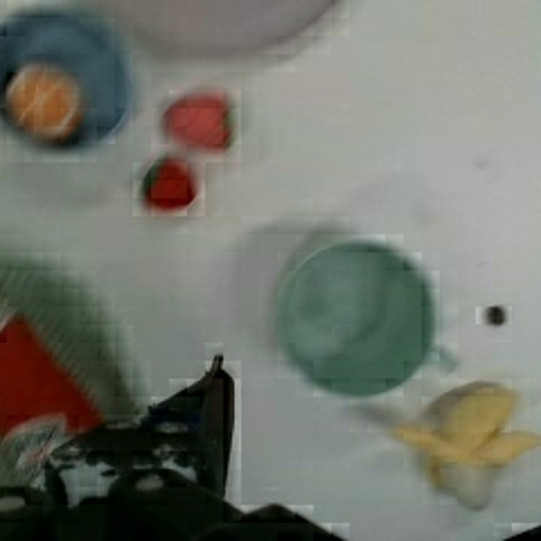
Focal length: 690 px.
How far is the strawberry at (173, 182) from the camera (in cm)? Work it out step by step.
True size ≈ 3.9 cm
Edges: (145, 182), (194, 182)
Size in the image = 194 − 145 = 49 px
Depth = focal length × true size / size in the image = 690 × 3.9 / 49 = 54.9 cm
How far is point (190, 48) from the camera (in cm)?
54.9
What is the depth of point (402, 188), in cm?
55.7
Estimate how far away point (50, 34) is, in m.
0.527
